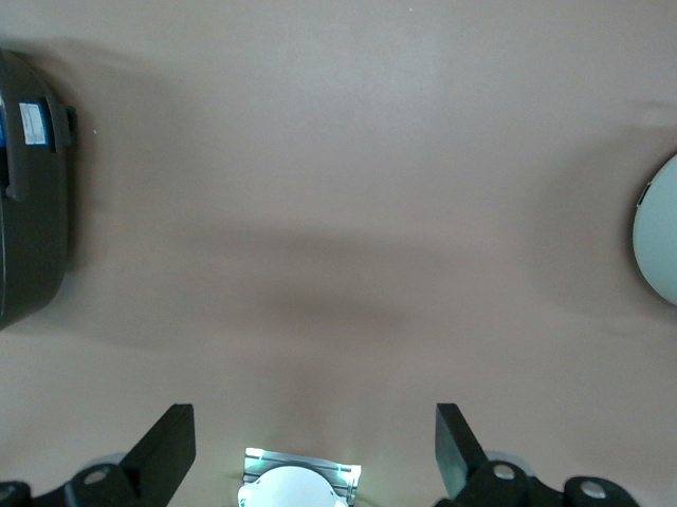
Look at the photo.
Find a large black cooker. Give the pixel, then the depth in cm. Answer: x=32, y=190, 46 centimetres
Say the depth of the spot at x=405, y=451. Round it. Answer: 67 centimetres.
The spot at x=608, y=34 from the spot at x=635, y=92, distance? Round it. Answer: 8 centimetres.
